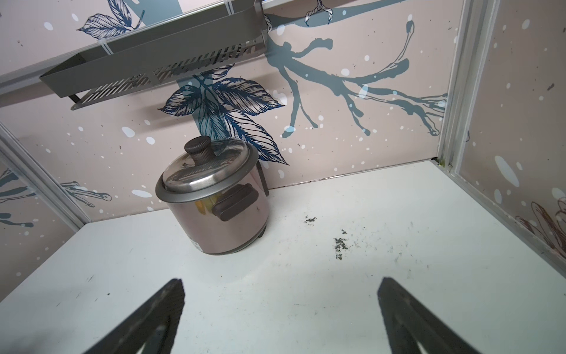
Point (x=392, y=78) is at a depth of 47.1 centimeters.
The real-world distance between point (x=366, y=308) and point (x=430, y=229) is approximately 19.5 centimeters.
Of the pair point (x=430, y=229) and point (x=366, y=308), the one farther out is point (x=430, y=229).
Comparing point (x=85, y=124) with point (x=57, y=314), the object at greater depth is point (x=85, y=124).
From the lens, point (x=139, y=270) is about 45.8 centimeters away.
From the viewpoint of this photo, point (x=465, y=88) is 44.3 centimeters away.
